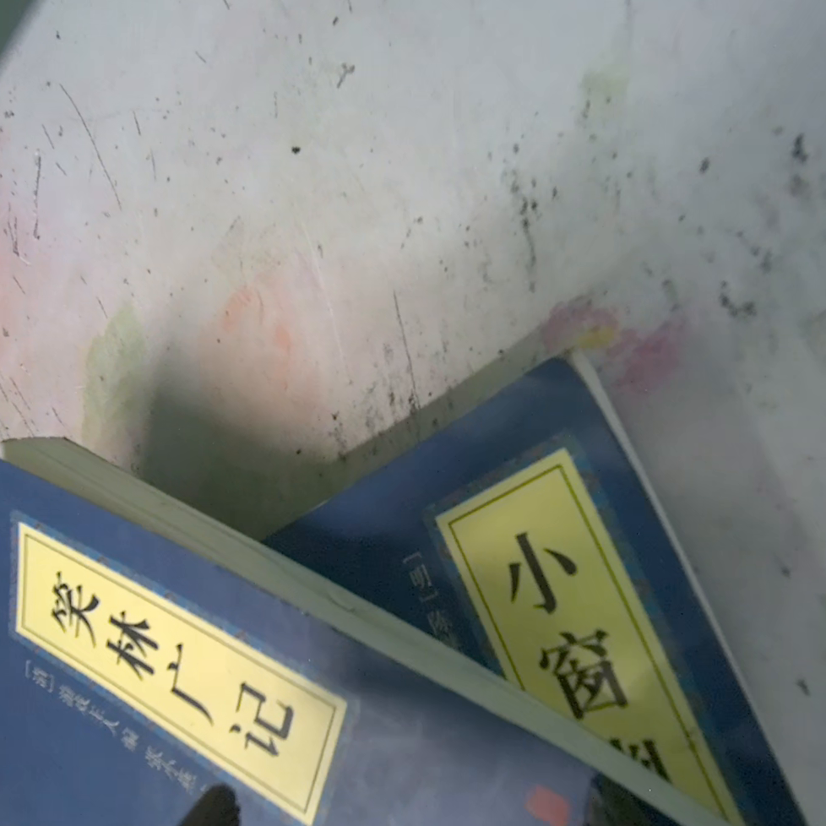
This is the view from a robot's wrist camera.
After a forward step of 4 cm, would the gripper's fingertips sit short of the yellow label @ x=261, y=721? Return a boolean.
false
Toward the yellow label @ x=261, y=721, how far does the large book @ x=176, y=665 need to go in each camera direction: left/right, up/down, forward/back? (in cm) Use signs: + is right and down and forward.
2.0, 0.7, -0.9
